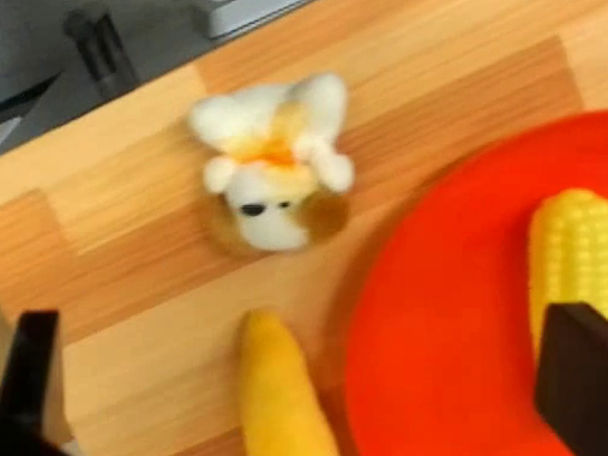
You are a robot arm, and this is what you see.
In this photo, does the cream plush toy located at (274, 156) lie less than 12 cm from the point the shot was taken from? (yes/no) No.
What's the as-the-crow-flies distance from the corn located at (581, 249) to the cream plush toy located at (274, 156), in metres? About 0.109 m.
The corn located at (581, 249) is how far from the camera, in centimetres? About 31.6 cm.
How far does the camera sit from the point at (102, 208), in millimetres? About 315 mm.
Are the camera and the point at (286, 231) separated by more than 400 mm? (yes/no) No.
